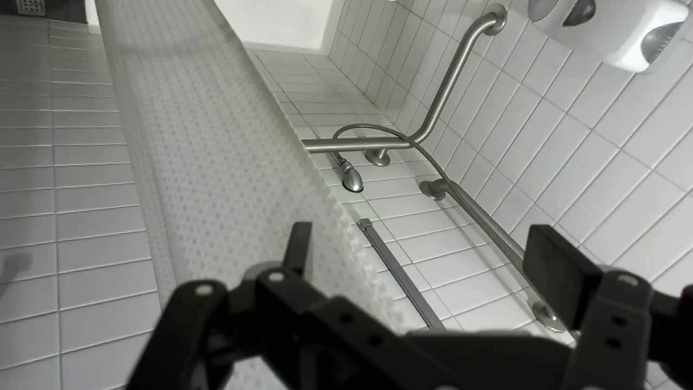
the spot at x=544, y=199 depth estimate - 41.4 in
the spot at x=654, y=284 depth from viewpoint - 33.6 in
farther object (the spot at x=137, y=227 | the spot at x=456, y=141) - the spot at x=456, y=141
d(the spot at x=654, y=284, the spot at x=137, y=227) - 42.8 in
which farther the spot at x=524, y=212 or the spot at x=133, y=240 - the spot at x=524, y=212
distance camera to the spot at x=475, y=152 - 48.1 in
